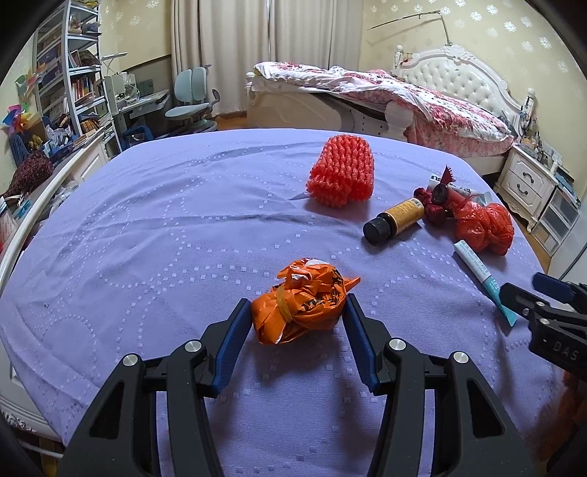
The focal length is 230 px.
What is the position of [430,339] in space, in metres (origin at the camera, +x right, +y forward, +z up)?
(0.090, 0.121, -0.062)

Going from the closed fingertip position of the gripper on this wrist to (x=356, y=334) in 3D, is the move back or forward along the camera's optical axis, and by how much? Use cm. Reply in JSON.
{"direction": "back", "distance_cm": 4.1}

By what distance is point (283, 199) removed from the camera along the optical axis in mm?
221

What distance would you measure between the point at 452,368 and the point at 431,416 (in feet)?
0.228

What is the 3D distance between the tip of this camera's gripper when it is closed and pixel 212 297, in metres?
0.057

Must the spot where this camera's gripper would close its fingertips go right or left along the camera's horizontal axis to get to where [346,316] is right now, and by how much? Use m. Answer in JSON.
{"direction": "right", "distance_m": 0.026}

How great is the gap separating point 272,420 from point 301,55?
3.181 m

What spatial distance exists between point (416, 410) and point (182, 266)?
0.562ft

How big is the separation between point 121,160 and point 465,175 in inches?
25.55

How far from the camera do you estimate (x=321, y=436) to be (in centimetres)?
8.6

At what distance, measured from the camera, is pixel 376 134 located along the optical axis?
2.315 feet

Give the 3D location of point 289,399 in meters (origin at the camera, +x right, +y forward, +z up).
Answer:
(-0.003, 0.101, -0.082)

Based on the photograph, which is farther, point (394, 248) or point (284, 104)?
point (284, 104)

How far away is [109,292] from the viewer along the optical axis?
138 mm

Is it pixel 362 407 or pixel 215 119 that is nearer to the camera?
pixel 362 407

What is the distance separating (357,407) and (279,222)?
0.156 metres

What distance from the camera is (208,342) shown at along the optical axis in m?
0.078

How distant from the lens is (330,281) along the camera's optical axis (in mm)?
112

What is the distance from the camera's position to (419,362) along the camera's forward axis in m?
0.062

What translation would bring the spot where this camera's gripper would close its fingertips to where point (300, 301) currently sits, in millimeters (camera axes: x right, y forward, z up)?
(3, -26, 9)

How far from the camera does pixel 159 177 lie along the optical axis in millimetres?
263

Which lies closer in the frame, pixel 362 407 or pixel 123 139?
pixel 362 407

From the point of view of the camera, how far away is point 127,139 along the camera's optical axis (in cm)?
132.0

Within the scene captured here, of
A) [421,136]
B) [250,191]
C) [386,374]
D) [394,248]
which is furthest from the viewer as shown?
[421,136]

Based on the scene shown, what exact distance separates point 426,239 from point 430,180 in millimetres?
93

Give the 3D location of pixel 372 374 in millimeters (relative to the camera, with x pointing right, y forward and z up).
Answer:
(27, 65, -44)

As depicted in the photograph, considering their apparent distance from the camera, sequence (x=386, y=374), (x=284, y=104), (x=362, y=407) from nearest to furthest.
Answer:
(x=386, y=374)
(x=362, y=407)
(x=284, y=104)
